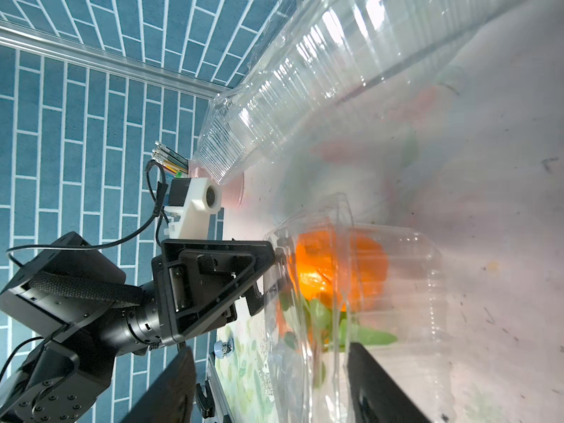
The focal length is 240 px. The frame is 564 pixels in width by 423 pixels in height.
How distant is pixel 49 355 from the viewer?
0.591ft

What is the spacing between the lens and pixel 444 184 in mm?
171

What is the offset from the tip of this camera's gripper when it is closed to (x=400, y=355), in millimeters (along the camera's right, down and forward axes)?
(93, 46, 87)

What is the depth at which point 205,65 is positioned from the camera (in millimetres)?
573

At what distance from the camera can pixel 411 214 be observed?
7.43 inches

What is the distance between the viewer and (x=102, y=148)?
0.557 metres

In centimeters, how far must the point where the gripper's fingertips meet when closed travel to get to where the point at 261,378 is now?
35.6

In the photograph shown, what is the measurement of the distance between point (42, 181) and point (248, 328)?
1.823 ft

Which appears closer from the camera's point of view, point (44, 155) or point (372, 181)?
point (372, 181)

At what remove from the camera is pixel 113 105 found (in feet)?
1.853

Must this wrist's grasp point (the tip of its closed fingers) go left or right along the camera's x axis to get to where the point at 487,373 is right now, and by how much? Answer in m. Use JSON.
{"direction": "right", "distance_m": 0.123}

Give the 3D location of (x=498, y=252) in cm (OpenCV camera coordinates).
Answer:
(12.1, 2.2, 14.3)

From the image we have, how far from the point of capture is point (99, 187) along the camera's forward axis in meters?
0.555

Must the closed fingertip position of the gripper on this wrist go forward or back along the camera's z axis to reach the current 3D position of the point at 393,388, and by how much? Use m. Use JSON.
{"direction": "back", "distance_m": 0.023}

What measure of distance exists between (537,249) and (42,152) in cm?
78.0

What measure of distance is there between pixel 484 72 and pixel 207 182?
219 mm

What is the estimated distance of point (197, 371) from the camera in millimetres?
682

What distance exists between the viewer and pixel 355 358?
0.286 feet

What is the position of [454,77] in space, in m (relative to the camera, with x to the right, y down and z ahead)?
(0.114, -0.084, 0.171)

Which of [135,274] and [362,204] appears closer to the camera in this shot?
[362,204]

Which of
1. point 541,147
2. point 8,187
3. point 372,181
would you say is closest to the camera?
point 541,147

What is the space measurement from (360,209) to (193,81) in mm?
599

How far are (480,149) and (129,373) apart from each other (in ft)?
2.701

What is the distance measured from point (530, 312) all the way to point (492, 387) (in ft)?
0.150

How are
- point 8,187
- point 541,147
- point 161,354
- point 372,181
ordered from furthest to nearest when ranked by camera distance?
point 161,354 > point 8,187 > point 372,181 > point 541,147

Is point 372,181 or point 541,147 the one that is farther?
point 372,181

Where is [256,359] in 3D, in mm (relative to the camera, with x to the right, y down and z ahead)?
(-45, 241, 405)
